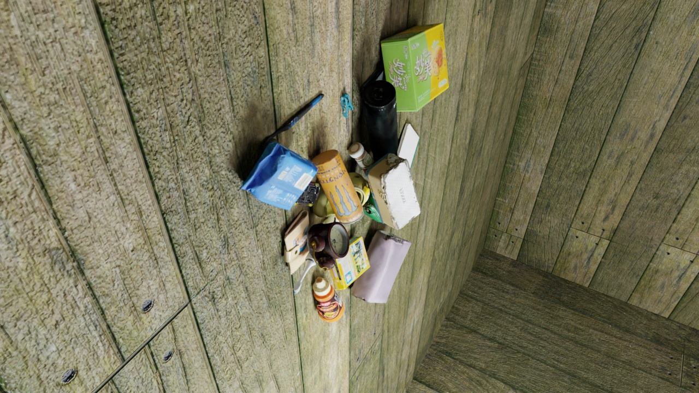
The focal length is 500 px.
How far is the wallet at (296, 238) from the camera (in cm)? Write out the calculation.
Opposite edges: (297, 214), (295, 271)
Real span ≈ 11.6 cm
Span in the image = √((297 - 295)² + (271 - 214)²) = 57 px
Depth = focal length × real span / span in the image = 500 × 11.6 / 57 = 101.8 cm
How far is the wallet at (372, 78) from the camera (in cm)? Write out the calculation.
Opposite edges: (383, 67), (361, 98)
Real span ≈ 8.5 cm
Span in the image = √((383 - 361)² + (98 - 67)²) = 38 px
Depth = focal length × real span / span in the image = 500 × 8.5 / 38 = 111.8 cm
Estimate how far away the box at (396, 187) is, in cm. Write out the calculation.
Opposite edges: (383, 157), (406, 224)
Real span ≈ 16.1 cm
Span in the image = √((406 - 383)² + (224 - 157)²) = 71 px
Depth = focal length × real span / span in the image = 500 × 16.1 / 71 = 113.4 cm
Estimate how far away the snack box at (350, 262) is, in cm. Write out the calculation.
Opposite edges: (364, 245), (334, 288)
Real span ≈ 13.1 cm
Span in the image = √((364 - 334)² + (288 - 245)²) = 52 px
Depth = focal length × real span / span in the image = 500 × 13.1 / 52 = 126.0 cm
